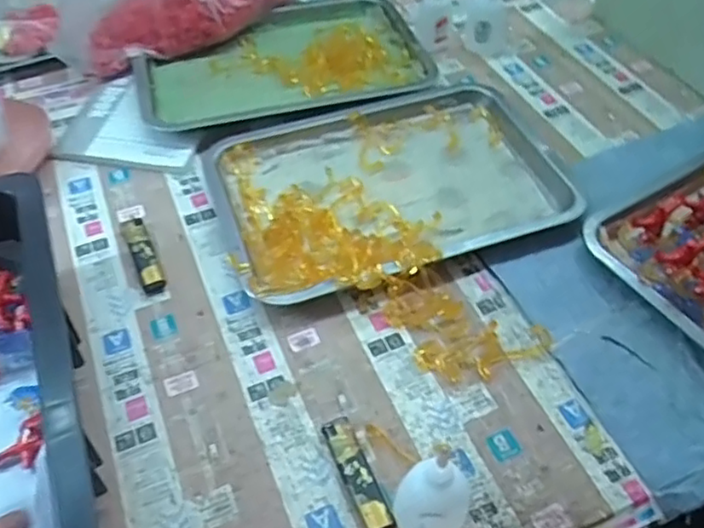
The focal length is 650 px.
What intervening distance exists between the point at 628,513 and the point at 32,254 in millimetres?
427

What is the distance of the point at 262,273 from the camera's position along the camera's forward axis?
0.538 metres

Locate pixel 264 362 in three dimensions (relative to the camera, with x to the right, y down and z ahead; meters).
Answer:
(-0.065, 0.074, 0.487)

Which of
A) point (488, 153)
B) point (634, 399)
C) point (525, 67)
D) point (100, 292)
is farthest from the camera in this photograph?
point (525, 67)

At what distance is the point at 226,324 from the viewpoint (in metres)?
0.511

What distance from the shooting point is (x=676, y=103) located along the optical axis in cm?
68.4

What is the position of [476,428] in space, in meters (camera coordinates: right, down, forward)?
(0.087, 0.115, 0.454)

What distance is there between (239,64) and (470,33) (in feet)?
0.867

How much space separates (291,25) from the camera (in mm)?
786

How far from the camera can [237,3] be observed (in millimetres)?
727

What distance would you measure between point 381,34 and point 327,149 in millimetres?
206

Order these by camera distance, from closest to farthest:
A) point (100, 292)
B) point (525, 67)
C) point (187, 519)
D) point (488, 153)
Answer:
point (187, 519), point (100, 292), point (488, 153), point (525, 67)

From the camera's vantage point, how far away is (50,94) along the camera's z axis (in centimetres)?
69.9

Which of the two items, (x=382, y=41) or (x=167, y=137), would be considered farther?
(x=382, y=41)

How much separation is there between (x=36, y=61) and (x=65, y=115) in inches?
3.64

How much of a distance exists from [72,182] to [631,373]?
1.678 feet

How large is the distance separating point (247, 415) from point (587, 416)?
23.9cm

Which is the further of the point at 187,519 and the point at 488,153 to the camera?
the point at 488,153

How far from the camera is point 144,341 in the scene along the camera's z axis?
50.0 cm

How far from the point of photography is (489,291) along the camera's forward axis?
1.736ft

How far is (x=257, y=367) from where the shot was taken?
48.5 cm

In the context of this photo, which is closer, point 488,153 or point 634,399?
point 634,399

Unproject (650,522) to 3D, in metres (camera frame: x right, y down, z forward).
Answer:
(0.192, 0.166, 0.416)
